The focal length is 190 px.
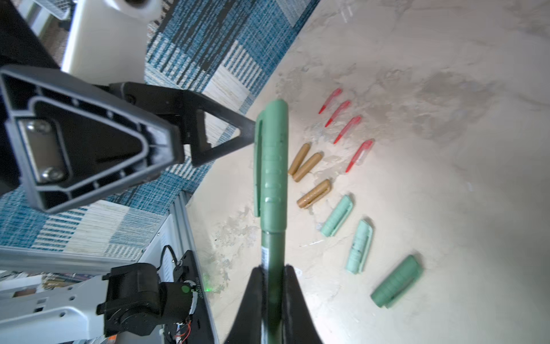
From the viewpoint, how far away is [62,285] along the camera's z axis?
1.791 feet

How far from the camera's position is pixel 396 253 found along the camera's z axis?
0.678ft

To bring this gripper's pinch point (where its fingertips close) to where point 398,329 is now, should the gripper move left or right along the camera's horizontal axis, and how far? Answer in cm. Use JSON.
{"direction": "right", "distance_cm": 12.1}

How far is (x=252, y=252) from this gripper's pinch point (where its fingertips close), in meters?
0.258

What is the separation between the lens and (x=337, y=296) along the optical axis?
0.747ft

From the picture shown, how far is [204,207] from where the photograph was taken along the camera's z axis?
0.491 meters

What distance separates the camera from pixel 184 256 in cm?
45.5

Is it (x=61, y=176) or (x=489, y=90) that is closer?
(x=61, y=176)

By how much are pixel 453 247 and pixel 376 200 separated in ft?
0.253

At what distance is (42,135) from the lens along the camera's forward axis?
90 millimetres

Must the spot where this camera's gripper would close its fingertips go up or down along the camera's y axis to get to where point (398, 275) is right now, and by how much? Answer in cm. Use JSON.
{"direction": "down", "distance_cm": 4.7}

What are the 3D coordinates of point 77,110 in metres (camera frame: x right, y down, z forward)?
(-0.088, -0.025, 0.088)

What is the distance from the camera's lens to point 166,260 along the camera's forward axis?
0.510 metres

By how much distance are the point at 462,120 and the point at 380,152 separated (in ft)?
0.274

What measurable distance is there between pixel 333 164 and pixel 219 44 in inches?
16.50

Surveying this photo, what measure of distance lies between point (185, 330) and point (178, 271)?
11.8cm

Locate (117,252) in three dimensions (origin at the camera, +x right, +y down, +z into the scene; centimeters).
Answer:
(-48.4, 24.5, 60.7)

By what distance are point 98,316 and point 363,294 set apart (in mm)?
341

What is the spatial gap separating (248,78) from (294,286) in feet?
1.879

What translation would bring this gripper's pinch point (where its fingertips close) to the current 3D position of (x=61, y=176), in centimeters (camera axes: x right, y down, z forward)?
(-10.5, -4.7, 0.3)

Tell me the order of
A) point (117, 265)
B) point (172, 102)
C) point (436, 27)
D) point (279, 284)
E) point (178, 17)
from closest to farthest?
point (279, 284) < point (172, 102) < point (436, 27) < point (178, 17) < point (117, 265)

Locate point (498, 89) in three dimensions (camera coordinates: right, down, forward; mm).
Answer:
(235, -77, 200)

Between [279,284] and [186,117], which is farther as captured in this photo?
[186,117]

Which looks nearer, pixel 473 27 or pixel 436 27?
pixel 473 27

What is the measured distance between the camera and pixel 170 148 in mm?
84

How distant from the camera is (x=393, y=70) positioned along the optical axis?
28.7 centimetres

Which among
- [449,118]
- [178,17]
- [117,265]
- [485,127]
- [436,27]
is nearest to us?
[485,127]
